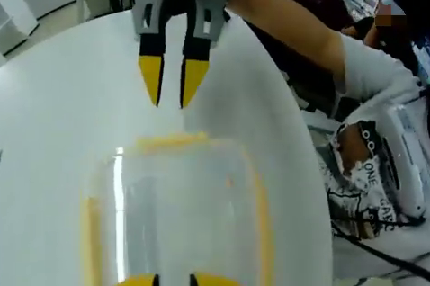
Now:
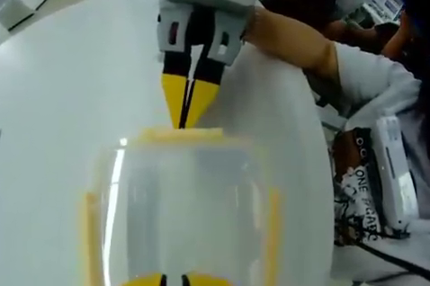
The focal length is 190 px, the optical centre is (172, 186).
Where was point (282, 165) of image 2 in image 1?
[272, 163]
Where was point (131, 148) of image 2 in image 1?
[128, 155]
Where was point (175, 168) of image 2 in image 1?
[169, 173]
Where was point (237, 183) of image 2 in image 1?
[228, 184]
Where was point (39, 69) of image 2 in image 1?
[37, 88]
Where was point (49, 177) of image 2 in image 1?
[49, 188]
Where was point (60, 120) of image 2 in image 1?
[59, 135]
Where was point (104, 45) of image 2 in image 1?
[98, 63]
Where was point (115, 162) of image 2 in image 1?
[114, 167]
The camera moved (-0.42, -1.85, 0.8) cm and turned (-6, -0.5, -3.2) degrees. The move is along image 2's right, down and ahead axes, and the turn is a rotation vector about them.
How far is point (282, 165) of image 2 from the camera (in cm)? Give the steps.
In image 1: (272, 163)
Lens distortion: too large to triangulate
Estimated depth ≈ 20.2 cm
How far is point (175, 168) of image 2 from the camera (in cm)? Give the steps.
In image 1: (169, 173)
Lens distortion: small
With the camera's turn undone = (169, 173) rotated by (6, 0.5, 3.2) degrees = (172, 153)
Parallax in y = 153 − 168 = -15 px
Pixels from centre = 153 − 186 = -33 px
Depth = (focal length × move down − pixels from centre × move ahead) ÷ parallax = (190 × (-1.85) − (-33) × 0.8) ÷ (-15) = (-351.5 − (-26.4)) ÷ (-15) = -325.1 ÷ (-15) = 21.7 cm
